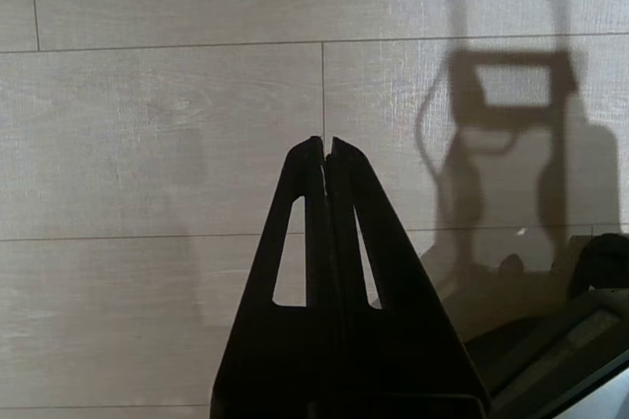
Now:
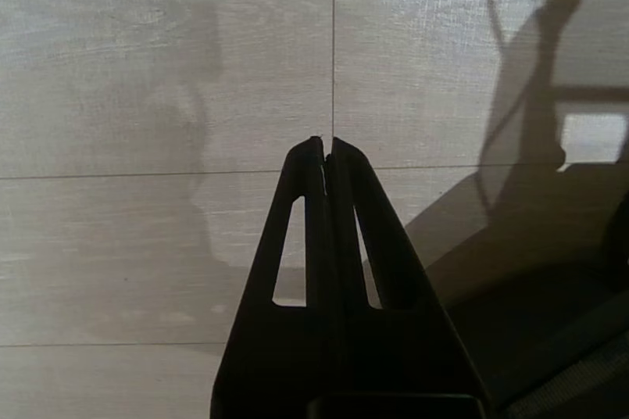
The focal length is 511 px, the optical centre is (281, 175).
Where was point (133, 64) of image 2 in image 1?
[162, 142]
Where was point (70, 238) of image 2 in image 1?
[94, 295]
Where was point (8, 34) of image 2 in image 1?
[65, 117]
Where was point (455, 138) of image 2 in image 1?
[428, 205]
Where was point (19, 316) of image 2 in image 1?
[37, 376]
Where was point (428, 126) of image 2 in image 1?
[404, 194]
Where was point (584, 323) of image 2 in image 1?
[537, 334]
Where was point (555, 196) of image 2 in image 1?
[518, 256]
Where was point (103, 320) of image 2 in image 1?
[115, 380]
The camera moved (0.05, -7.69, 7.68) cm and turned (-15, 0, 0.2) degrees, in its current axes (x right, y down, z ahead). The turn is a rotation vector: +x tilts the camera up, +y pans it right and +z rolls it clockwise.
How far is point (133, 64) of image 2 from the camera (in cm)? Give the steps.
Same point in image 1: (162, 142)
Lens distortion: small
With the camera's turn undone = (162, 142) rotated by (15, 0, -0.2) degrees = (155, 3)
Disparity in y = 3 − 64 = -61 px
Pixels from centre = 3 − 175 = -172 px
Depth = (focal length × move down − pixels from centre × move ahead) ÷ disparity = (511 × (-7.69) − (-172) × 7.68) ÷ (-61) = (-3929.59 − (-1320.96)) ÷ (-61) = -2608.63 ÷ (-61) = 42.8 cm
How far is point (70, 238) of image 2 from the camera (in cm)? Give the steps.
Same point in image 1: (94, 295)
Lens distortion: small
With the camera's turn undone = (94, 295) rotated by (15, 0, -0.2) degrees = (99, 160)
Disparity in y = 160 − 238 = -78 px
Pixels from centre = 160 − 175 = -15 px
Depth = (focal length × move down − pixels from centre × move ahead) ÷ disparity = (511 × (-7.69) − (-15) × 7.68) ÷ (-78) = (-3929.59 − (-115.2)) ÷ (-78) = -3814.39 ÷ (-78) = 48.9 cm
